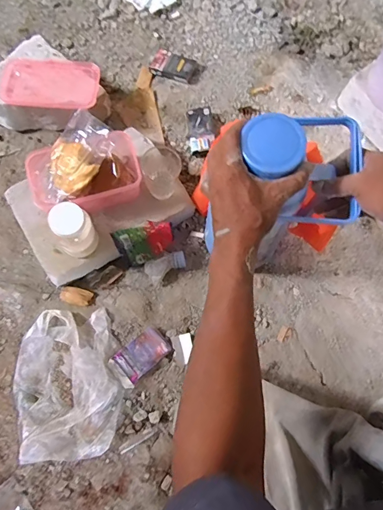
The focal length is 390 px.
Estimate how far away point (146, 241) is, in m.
0.704
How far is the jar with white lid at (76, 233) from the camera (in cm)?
65.6
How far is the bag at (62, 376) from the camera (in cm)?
68.7
